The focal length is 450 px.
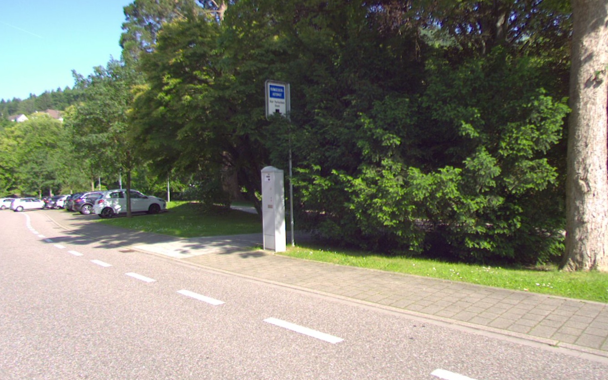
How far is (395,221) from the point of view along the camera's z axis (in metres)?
7.73

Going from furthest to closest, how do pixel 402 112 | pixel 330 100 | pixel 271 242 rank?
pixel 271 242 > pixel 330 100 > pixel 402 112

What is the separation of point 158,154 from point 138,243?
7.49m

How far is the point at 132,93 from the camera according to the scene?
19870 millimetres

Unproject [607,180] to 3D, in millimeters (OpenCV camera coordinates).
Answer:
(4683, -132, 6712)

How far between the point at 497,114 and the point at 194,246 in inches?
291

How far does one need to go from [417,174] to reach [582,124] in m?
2.65

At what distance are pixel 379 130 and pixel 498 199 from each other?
91.8 inches

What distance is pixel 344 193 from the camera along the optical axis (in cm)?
912

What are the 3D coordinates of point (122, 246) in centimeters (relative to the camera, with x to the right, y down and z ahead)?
(-481, 147, 1230)

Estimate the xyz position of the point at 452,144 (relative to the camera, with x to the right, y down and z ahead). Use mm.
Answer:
(2971, -875, 8814)

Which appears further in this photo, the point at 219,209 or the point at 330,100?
the point at 219,209

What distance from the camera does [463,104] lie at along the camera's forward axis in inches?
303

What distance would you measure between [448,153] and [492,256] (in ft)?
7.05

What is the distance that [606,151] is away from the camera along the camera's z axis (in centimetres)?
670

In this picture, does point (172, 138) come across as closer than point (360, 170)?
No

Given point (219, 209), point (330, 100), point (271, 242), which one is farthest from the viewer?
point (219, 209)

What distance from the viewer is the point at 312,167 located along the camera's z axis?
9.46 meters

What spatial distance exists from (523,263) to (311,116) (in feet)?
18.4

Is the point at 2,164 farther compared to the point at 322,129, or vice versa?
the point at 2,164

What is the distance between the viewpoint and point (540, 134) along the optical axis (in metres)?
6.95

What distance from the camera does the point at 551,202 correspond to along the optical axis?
767cm

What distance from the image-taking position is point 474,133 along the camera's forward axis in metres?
7.25
